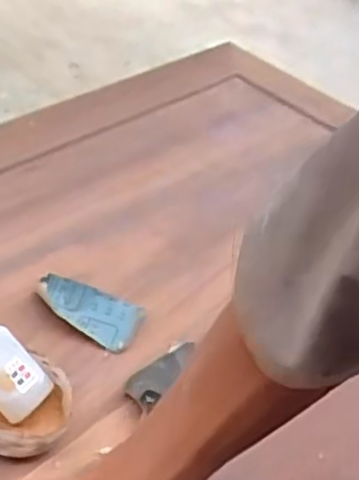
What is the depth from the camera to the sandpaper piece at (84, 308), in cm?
70.5
